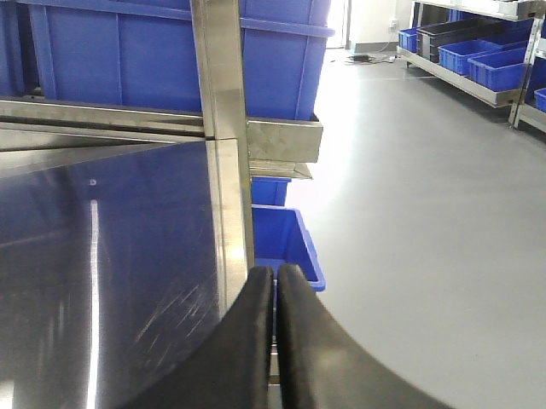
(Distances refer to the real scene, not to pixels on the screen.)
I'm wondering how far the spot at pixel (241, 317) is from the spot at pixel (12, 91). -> Just about 2.5 ft.
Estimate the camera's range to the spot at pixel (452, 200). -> Depth: 6.7 ft.
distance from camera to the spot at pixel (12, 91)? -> 2.3 ft, roughly.
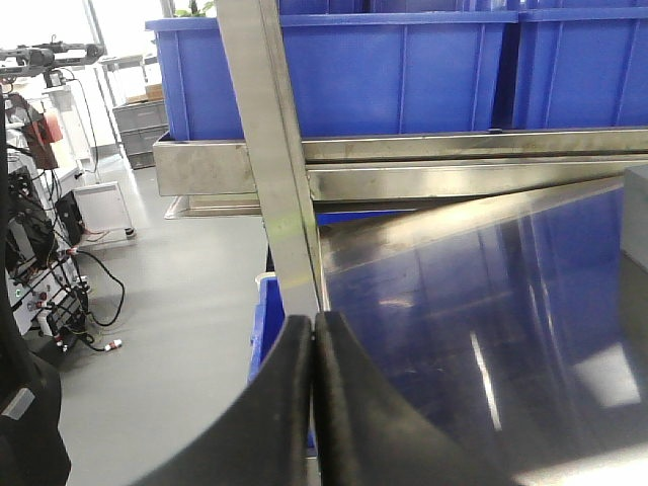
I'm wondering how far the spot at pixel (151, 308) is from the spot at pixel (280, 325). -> Just about 4.7 ft.
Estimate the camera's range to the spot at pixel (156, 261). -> Depth: 9.1 ft.
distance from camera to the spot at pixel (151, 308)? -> 7.5 ft, roughly.
